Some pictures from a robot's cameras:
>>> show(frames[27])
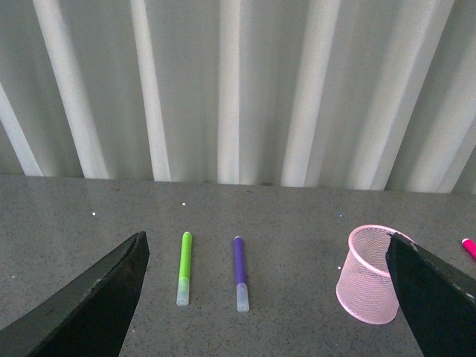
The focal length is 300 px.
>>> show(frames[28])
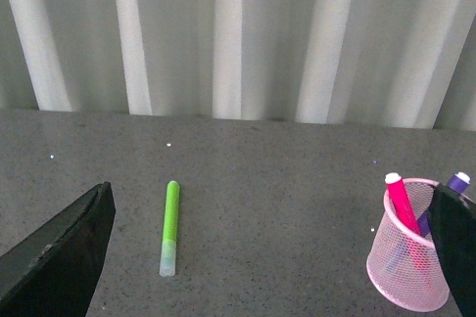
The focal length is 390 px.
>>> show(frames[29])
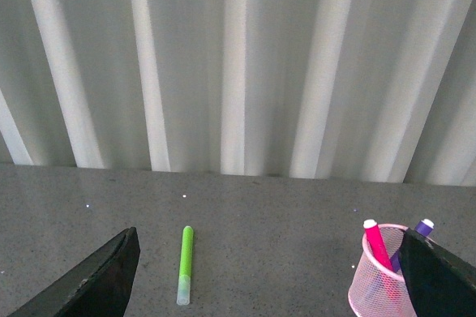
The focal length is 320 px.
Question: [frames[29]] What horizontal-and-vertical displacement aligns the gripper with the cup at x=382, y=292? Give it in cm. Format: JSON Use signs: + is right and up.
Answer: {"right_cm": 15.3, "up_cm": -22.2}

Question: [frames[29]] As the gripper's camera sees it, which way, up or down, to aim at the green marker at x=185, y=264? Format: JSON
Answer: {"estimate": "down"}

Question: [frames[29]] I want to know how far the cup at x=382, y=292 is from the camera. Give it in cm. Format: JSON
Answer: {"estimate_cm": 35.7}

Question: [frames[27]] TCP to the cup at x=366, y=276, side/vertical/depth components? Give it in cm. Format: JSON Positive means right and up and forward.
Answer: {"right_cm": 14.1, "up_cm": -19.7, "forward_cm": 16.6}

